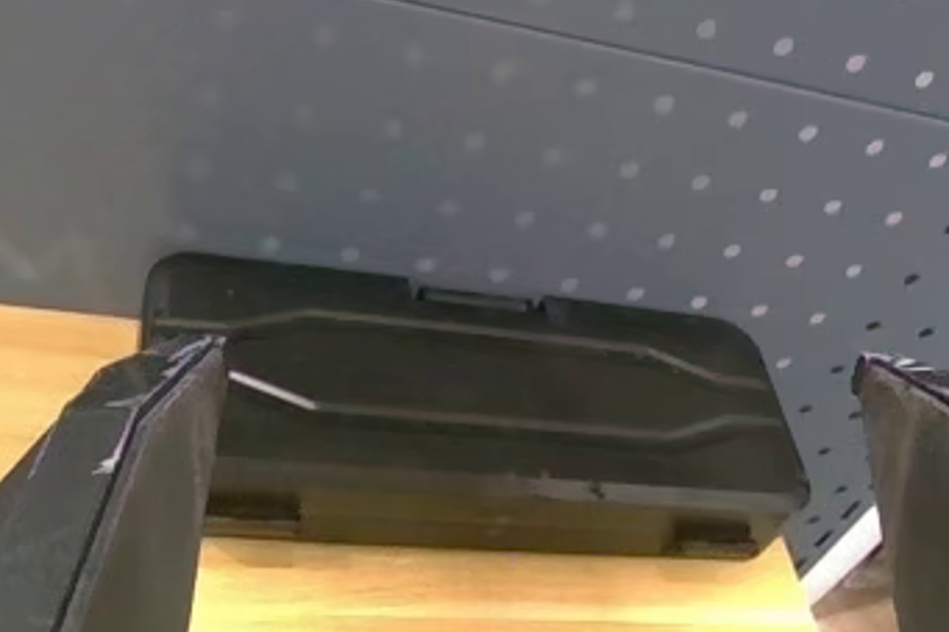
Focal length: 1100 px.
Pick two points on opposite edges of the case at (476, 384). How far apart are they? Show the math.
Physical size ≈ 7.8 cm
Opposite edges: (457, 546), (487, 297)
Size in the image = sqrt((487 - 457)^2 + (546 - 297)^2) = 251 px
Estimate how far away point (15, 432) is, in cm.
30.5
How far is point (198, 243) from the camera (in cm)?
32.8
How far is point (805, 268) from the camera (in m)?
0.37
